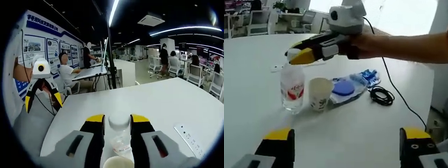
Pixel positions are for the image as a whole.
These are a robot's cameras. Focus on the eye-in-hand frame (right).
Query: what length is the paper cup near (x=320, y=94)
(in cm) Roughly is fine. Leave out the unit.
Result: 10
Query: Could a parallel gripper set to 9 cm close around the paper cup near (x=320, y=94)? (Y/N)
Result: Y
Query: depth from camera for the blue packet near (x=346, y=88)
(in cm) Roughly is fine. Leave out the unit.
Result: 46
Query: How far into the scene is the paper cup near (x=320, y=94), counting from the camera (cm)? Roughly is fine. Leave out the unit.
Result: 31
